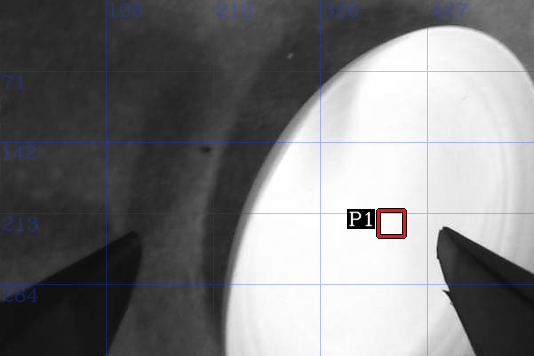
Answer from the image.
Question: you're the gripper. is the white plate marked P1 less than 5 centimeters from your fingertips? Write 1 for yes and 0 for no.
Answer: 0

